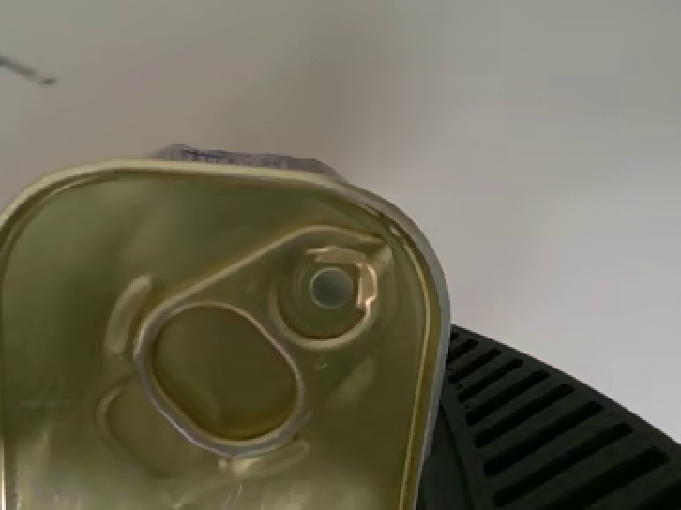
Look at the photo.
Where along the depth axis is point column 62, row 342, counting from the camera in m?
Depth: 0.086 meters.
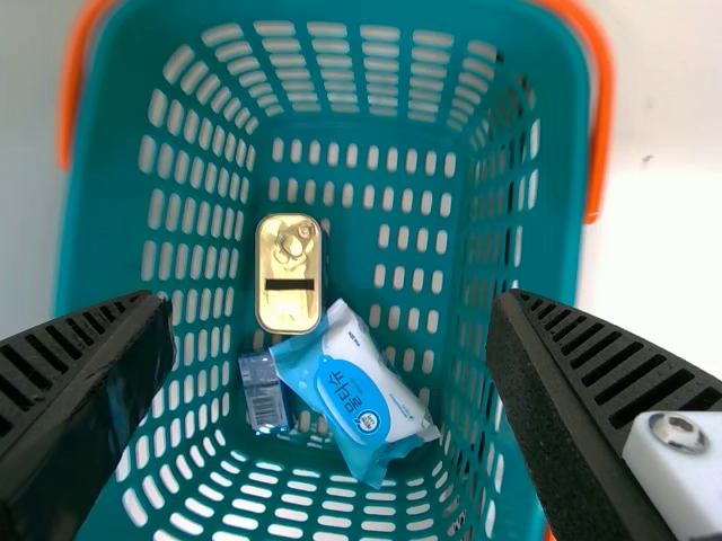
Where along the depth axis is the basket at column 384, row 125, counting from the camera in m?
Depth: 0.412 meters.
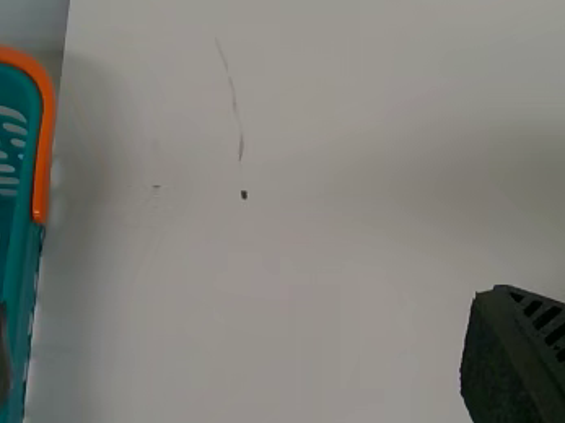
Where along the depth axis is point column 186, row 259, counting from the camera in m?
Depth: 0.406 meters.
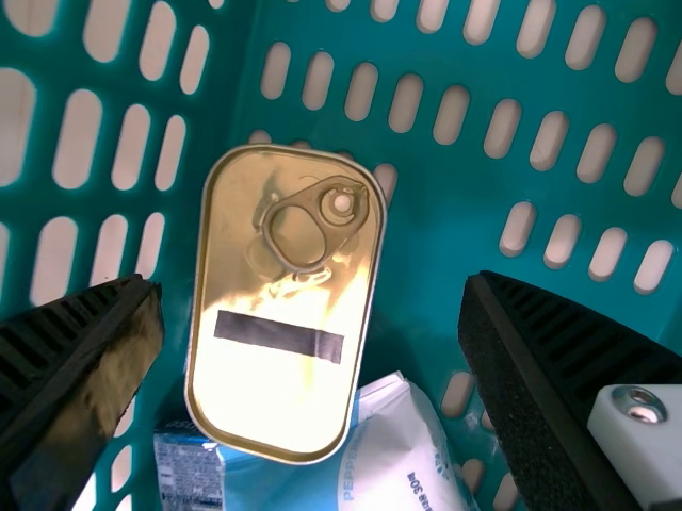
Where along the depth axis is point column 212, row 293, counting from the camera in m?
Depth: 0.136 meters.
